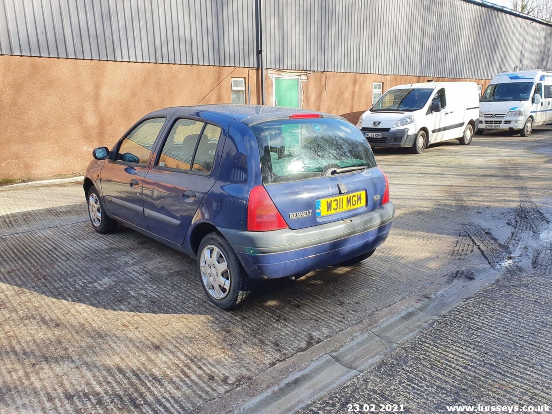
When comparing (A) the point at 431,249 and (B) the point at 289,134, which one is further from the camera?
(A) the point at 431,249

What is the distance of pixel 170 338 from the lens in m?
3.17

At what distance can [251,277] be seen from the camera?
331 cm

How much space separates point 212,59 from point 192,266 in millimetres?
9009

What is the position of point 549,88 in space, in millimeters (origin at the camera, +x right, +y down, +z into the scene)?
(11394, -4933, 17375)

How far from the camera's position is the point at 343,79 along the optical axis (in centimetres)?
1619

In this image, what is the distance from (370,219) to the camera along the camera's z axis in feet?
12.4

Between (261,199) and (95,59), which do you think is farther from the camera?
(95,59)

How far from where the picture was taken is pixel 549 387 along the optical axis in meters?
2.56

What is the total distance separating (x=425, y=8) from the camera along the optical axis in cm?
1942

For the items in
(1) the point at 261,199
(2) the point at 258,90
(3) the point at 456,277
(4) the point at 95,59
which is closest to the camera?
(1) the point at 261,199

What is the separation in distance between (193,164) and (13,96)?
7.45 metres

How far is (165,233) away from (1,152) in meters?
7.03

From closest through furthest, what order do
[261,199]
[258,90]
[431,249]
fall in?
1. [261,199]
2. [431,249]
3. [258,90]

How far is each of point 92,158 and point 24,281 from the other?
6553mm

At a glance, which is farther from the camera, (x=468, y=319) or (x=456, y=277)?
(x=456, y=277)

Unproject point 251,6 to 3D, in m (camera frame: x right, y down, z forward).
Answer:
(-0.76, -6.14, 12.77)

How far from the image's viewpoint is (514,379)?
2.64 m

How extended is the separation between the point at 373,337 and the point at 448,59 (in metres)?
22.1

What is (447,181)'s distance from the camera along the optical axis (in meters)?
8.73

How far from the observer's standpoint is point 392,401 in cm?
248

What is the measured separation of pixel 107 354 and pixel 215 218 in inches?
49.9

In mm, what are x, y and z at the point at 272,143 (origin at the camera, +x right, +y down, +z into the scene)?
(-27, -515, 3398)
